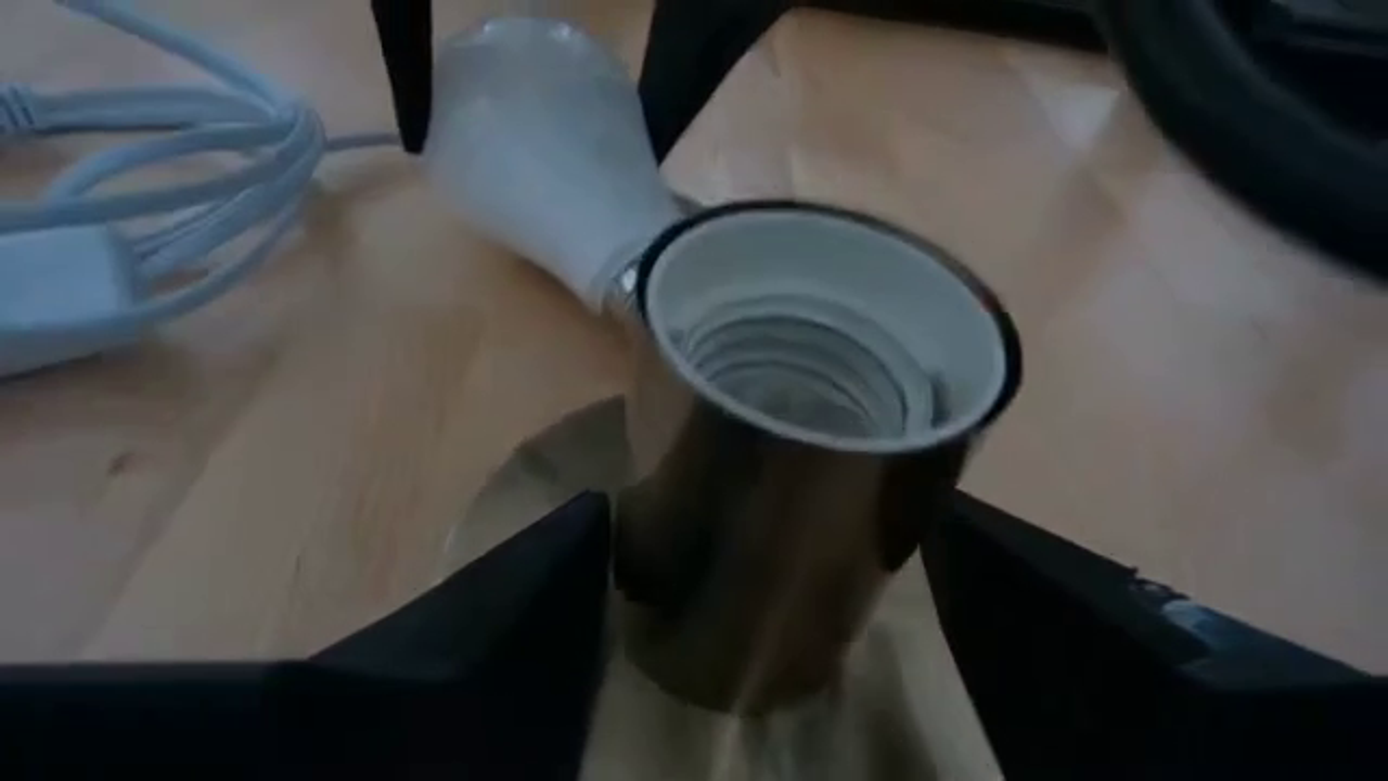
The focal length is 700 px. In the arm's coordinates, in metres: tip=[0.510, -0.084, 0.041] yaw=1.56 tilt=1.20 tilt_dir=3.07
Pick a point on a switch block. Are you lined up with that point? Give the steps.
Switch block: pixel (55, 285)
Going straight down, the gripper lands at: (727, 626)
Offset right in the picture ≈ -0.146 m
Offset up in the picture ≈ 0.056 m
Picture right, in the arm's axes = (cos(yaw), sin(yaw)) = (cos(1.56), sin(1.56)) = (0.011, 1.000)
Picture up, in the arm's axes = (-sin(yaw), cos(yaw)) = (-1.000, 0.011)
Move = offset right × picture right + offset up × picture up = -0.146 × (0.011, 1.000) + 0.056 × (-1.000, 0.011) = (-0.058, -0.145) m
Target = tip + move = (0.510, -0.084) + (-0.058, -0.145) = (0.452, -0.229) m
Length of the move = √((-0.058)² + (-0.145)²) = 0.156 m
Lined up (within 0.02 m)? 0.156 ≥ 0.02, so no
